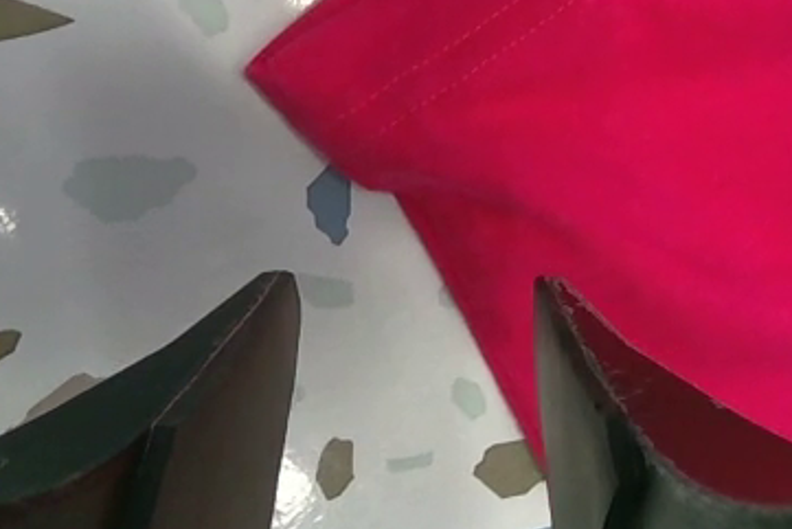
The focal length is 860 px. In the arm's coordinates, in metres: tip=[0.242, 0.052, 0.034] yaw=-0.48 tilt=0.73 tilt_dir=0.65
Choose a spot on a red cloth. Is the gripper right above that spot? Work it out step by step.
Red cloth: at (775, 66)
Going straight down, the gripper lands at: (370, 249)
Error right in the picture ≈ 0.097 m
Error up in the picture ≈ 0.034 m
Picture right, in the arm's axes = (cos(yaw), sin(yaw)) = (cos(-0.48), sin(-0.48)) = (0.887, -0.462)
Picture up, in the arm's axes = (-sin(yaw), cos(yaw)) = (0.462, 0.887)
Move = error right * picture right + error up * picture up = 0.097 * (0.887, -0.462) + 0.034 * (0.462, 0.887) = (0.102, -0.015) m
New position = tip + move = (0.242, 0.052) + (0.102, -0.015) = (0.344, 0.037) m
Distance to move = sqrt(0.102^2 + (-0.015)^2) = 0.103 m
Lined up (within 0.02 m)? 0.103 >= 0.02, so no
